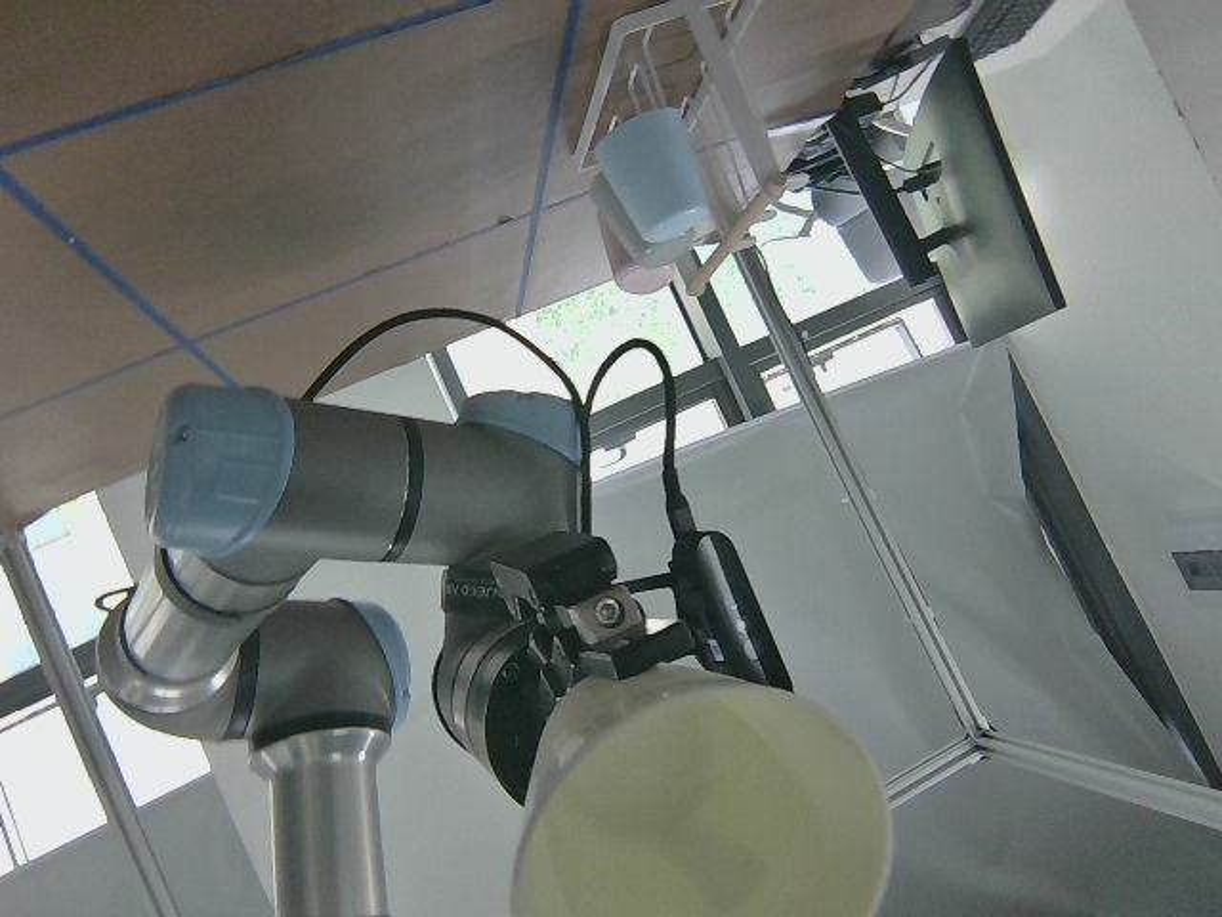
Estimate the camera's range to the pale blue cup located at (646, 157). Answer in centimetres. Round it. ~69cm
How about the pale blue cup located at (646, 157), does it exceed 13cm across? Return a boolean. false
